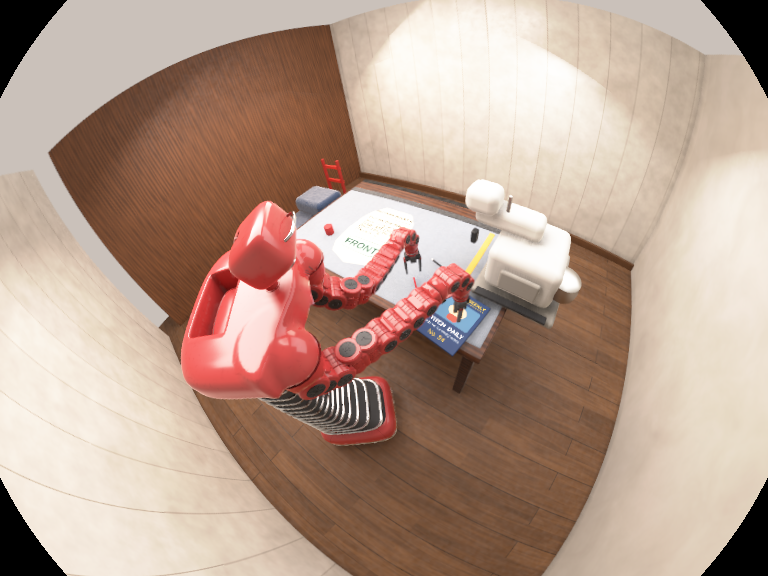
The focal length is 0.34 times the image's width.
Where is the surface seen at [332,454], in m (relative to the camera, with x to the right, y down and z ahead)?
(-0.368, 1.190, 1.555)

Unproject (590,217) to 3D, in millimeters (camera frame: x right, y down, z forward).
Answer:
(2345, -801, 2196)

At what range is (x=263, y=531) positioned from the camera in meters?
0.919

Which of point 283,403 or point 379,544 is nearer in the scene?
point 283,403

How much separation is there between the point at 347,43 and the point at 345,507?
4882 millimetres

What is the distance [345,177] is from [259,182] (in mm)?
1535

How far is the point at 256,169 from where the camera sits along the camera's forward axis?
2.653 metres

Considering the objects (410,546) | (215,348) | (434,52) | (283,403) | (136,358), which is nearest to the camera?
(215,348)

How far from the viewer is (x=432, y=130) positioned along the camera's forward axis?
2.789 metres

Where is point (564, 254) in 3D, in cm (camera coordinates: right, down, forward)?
(90.3, -16.8, 106.5)

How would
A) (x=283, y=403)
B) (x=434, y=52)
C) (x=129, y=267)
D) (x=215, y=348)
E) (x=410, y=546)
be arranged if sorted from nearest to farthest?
1. (x=215, y=348)
2. (x=283, y=403)
3. (x=410, y=546)
4. (x=129, y=267)
5. (x=434, y=52)

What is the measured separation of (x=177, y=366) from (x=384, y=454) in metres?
2.308

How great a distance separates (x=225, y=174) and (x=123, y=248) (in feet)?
4.680

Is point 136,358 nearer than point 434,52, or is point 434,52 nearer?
point 136,358

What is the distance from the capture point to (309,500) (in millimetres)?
1329

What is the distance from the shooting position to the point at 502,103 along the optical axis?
6.604 feet

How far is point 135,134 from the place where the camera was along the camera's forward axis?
4.276 feet

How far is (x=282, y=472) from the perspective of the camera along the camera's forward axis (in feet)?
4.835

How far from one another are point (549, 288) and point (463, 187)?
250.9 centimetres

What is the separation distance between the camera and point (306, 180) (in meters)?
3.335

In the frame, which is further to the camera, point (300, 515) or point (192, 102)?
point (192, 102)

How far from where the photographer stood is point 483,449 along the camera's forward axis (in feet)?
4.703

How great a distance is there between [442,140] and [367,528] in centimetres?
389.8
